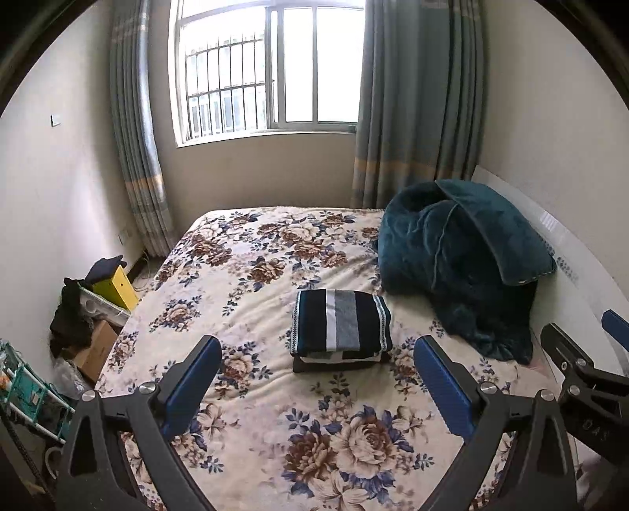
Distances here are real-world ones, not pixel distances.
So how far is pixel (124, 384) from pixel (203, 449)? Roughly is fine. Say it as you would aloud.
forty-four centimetres
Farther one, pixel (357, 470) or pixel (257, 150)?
pixel (257, 150)
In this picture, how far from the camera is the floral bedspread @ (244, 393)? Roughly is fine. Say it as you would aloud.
sixty-nine centimetres
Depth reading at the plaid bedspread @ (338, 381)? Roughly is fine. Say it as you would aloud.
no plaid bedspread in view
